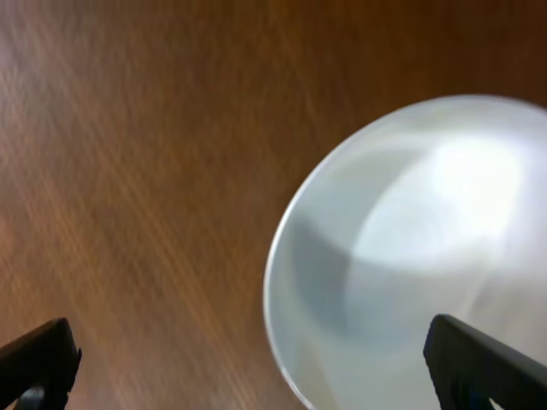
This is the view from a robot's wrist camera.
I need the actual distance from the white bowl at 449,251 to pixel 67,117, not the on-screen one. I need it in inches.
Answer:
About 6.8 inches
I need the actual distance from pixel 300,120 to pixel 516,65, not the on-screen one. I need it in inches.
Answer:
About 3.7 inches
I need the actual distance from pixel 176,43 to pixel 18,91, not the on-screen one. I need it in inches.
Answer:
About 2.6 inches
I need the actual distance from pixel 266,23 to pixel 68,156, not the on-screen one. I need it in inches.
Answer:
About 3.8 inches
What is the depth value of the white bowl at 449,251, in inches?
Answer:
About 6.6 inches
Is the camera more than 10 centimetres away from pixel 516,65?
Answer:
Yes
